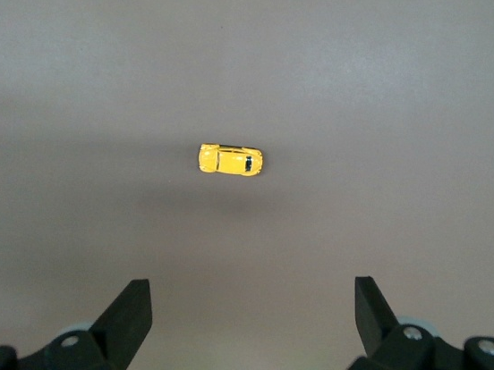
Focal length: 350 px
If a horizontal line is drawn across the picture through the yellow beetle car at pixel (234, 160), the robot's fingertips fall below it.
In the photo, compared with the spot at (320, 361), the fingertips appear higher.
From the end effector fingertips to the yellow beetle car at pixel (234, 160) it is 398 mm.
